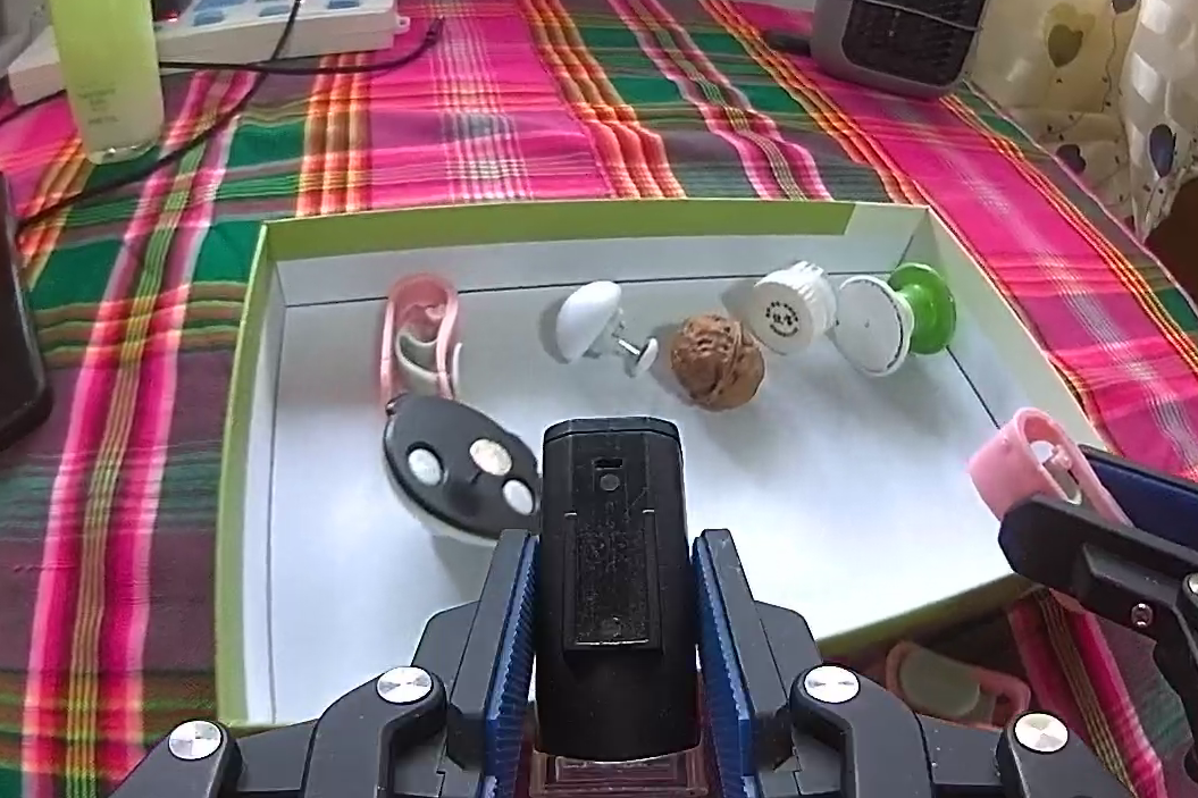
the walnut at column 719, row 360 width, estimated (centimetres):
2.6
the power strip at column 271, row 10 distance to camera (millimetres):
328
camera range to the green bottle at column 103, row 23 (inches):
8.4
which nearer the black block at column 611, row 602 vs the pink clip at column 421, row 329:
black block
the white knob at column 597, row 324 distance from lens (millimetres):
201
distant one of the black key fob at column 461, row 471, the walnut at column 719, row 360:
walnut
